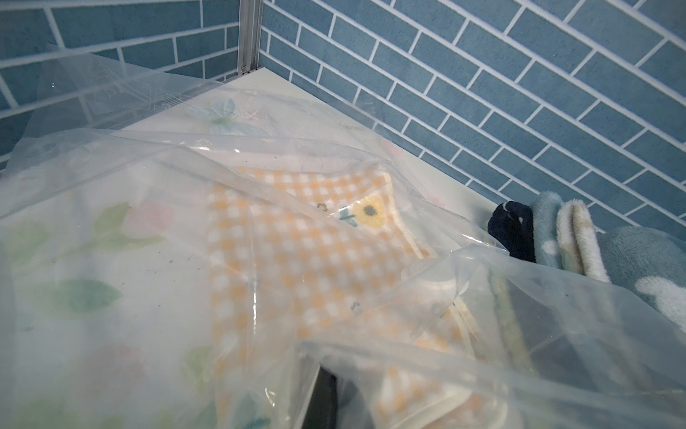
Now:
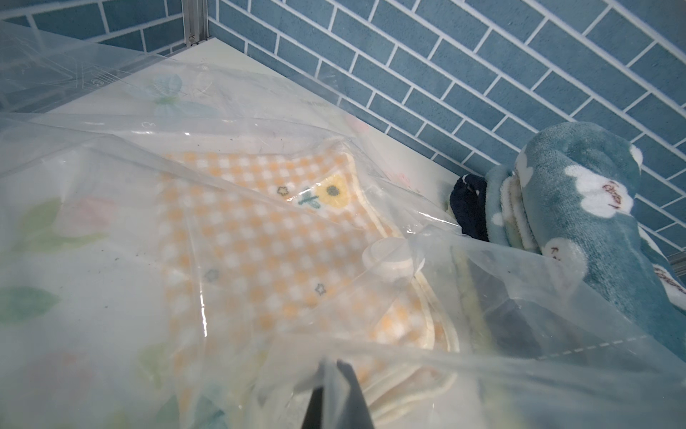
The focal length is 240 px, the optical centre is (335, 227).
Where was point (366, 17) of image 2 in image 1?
[406, 50]
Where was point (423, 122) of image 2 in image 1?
[459, 149]
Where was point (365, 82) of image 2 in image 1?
[402, 108]
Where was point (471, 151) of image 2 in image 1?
[508, 179]
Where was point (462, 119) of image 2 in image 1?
[500, 147]
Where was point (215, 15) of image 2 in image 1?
[266, 48]
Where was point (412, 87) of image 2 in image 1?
[448, 114]
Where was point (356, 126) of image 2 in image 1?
[390, 149]
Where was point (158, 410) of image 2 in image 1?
[199, 414]
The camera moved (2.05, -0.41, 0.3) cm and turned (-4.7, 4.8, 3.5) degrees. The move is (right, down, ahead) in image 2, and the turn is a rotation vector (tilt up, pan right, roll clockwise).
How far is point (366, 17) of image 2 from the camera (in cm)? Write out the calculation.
Match in image 1: (406, 50)
Lens distortion: small, but non-square pixels can throw off triangulation
Estimated depth ≈ 41.0 cm
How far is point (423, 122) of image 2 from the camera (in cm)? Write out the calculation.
Match in image 1: (459, 149)
Lens distortion: small
Without the rotation = (459, 149) rotated by (4.7, -4.8, -3.5) degrees = (432, 123)
Shift in x = 432 - 423 = 9 px, too small to triangulate
Estimated depth ≈ 50.2 cm
